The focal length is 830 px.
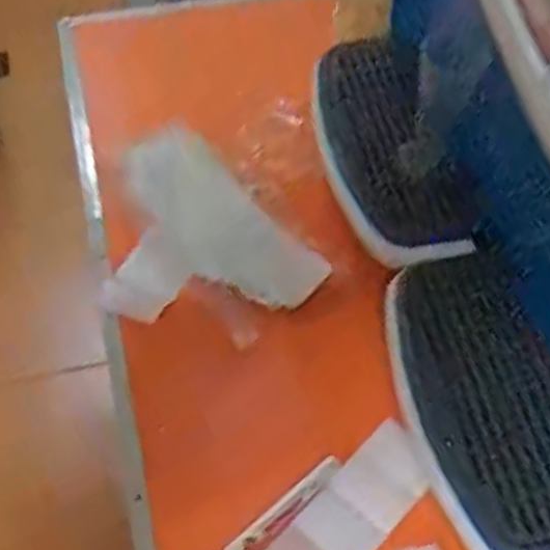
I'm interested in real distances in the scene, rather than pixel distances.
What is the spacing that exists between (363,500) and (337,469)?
1.23 inches

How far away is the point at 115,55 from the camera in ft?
2.210

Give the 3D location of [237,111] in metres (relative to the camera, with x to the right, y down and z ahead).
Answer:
(-0.038, -0.161, 0.826)

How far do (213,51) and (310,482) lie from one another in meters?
0.402

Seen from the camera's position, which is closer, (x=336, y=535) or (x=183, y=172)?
(x=336, y=535)

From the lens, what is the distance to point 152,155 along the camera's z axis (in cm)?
78.8

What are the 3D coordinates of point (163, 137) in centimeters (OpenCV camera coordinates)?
(-10.5, -12.9, 78.2)

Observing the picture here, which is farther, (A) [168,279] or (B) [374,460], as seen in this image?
(A) [168,279]

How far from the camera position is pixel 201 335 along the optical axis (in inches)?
30.08

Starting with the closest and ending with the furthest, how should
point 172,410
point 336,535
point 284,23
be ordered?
point 336,535, point 172,410, point 284,23

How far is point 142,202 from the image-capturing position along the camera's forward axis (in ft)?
2.683

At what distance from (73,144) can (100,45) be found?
0.086 metres

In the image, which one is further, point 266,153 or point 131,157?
point 266,153

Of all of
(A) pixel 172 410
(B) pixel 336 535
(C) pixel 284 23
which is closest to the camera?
(B) pixel 336 535

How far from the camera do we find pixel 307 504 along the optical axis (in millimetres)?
642

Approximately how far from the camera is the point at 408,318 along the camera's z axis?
684mm

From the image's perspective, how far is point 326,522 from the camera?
64.0 centimetres

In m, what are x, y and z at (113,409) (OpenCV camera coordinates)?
(-0.130, 0.108, 0.661)

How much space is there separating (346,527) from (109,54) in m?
0.418

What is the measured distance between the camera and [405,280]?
0.690 meters

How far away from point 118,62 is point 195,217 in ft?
0.688

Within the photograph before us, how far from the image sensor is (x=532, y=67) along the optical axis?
15.43 inches

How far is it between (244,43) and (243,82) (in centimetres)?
3.7
